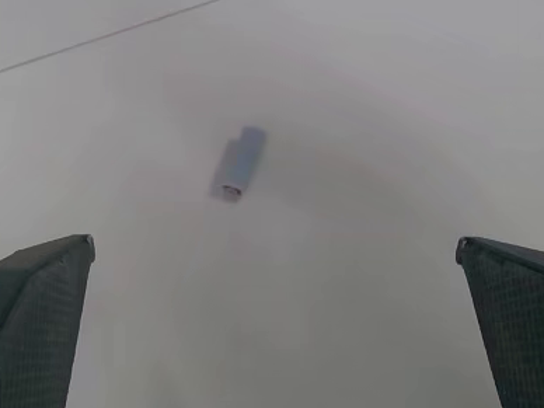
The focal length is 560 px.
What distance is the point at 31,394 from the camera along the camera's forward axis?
0.069 meters

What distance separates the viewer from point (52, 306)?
0.078 m

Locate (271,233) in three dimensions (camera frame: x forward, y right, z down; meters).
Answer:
(0.201, 0.000, 0.011)

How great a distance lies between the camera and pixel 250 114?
0.240 metres

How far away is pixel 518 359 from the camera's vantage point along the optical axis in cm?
8.5

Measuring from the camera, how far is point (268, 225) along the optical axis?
8.05 inches

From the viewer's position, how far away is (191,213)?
20.4 cm

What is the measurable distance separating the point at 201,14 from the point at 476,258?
224 mm

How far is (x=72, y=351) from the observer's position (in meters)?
0.088

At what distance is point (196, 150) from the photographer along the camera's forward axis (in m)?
0.224

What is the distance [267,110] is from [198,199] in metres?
0.058

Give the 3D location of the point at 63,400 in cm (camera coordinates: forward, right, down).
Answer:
(8.3, -3.2, 3.1)

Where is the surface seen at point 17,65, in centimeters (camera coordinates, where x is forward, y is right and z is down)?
(24.7, -11.7, -6.4)

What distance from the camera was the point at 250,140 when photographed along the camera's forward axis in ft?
0.754
